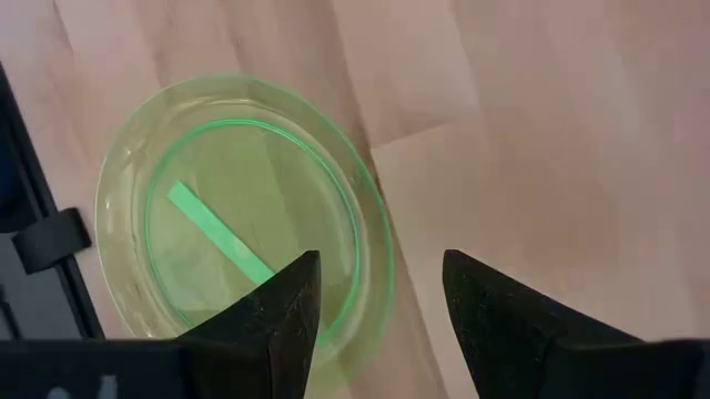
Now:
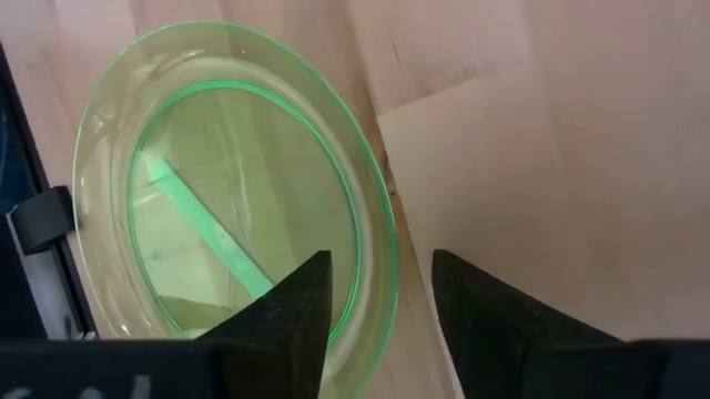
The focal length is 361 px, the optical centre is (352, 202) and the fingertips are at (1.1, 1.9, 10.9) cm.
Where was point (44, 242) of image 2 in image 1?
[54, 261]
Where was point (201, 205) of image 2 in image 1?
[217, 219]
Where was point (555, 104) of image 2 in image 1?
[498, 140]
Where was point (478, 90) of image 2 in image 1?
[445, 131]
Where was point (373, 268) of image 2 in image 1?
[371, 266]
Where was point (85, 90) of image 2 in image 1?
[105, 124]
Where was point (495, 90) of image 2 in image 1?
[457, 130]
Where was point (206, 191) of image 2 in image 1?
[222, 207]
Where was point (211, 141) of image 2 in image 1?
[227, 166]
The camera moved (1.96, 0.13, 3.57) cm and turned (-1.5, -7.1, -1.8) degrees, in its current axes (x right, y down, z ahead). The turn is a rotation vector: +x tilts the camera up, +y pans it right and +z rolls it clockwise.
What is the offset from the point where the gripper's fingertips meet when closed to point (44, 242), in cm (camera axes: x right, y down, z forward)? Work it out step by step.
Same point in image 1: (54, 261)
Lens distortion: small
Corrected for the turn = (54, 261) rotated by (1.5, 7.1, 1.8) degrees = (122, 239)
Disparity in x = 122 − 44 = 78 px
Pixels from centre = 122 − 352 = -230 px
Depth = (focal length × move right − pixels from centre × move ahead) / disparity = (361 × 1.96 − (-230) × 3.57) / 78 = (707.56 − (-821.1)) / 78 = 1528.66 / 78 = 19.6 cm
Right of the camera ≈ -16.9 cm
Down from the camera ≈ 2.2 cm
Offset = (right, down, depth) − fingertips = (-16.9, 2.2, 19.6) − (1.1, 1.9, 10.9) = (-18.0, 0.3, 8.7) cm
Between the fingers? no
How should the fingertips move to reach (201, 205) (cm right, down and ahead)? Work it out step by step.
Same point in image 1: (217, 219)
Lens distortion: small
Corrected for the turn = (217, 219) rotated by (1.5, 7.1, 1.8) degrees = (266, 206)
Disparity in x = 266 − 201 = 65 px
Pixels from centre = 266 − 352 = -86 px
Depth = (focal length × move right − pixels from centre × move ahead) / disparity = (361 × 1.96 − (-86) × 3.57) / 65 = (707.56 − (-307.02)) / 65 = 1014.58 / 65 = 15.6 cm
Right of the camera = (x − centre x) × depth / focal length = (201 − 352) × 15.6 / 361 = -6.5 cm
Down from the camera = (y − centre y) × depth / focal length = (205 − 202) × 15.6 / 361 = 0.1 cm
Offset = (right, down, depth) − fingertips = (-6.5, 0.1, 15.6) − (1.1, 1.9, 10.9) = (-7.6, -1.8, 4.7) cm
Between the fingers? no
